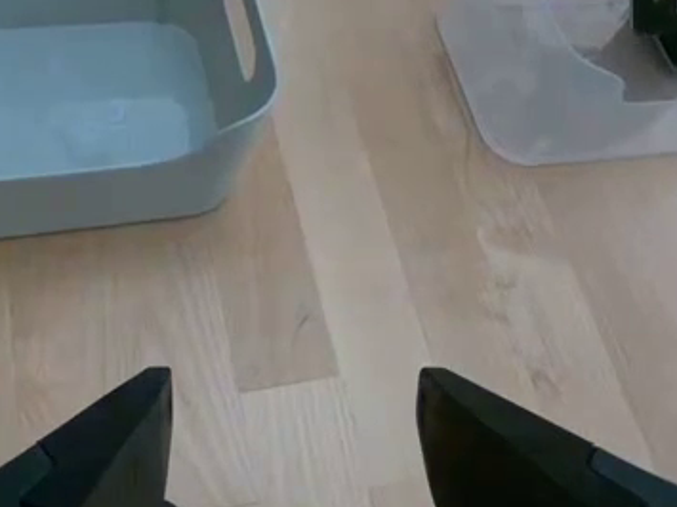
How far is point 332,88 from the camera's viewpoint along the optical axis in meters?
0.36

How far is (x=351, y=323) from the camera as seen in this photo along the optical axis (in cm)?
29.6

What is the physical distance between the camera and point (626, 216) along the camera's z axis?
1.230ft

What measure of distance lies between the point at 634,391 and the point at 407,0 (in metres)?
0.26

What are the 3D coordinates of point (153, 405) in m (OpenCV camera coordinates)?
(-0.026, 0.021, 0.083)

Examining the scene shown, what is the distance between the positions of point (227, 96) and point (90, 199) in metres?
0.09

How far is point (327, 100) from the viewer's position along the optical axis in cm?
35.1

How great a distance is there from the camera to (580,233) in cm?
36.0

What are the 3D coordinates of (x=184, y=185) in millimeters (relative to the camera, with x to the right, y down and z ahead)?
(-66, -29, 259)

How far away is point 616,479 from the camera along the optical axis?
0.227ft

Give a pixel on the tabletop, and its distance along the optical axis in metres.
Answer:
[348, 321], 0.295 metres

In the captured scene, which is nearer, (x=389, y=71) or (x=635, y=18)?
(x=389, y=71)

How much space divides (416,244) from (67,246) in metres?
0.17

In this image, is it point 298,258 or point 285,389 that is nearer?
point 285,389

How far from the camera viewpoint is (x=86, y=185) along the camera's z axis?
0.24 m

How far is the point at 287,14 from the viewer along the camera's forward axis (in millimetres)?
372

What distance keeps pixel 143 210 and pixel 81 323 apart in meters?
0.06
